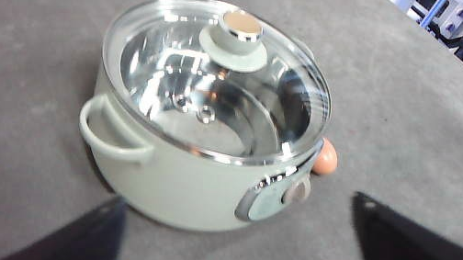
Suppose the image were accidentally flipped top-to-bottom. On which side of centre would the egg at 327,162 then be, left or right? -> right
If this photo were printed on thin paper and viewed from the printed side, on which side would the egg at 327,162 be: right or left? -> right
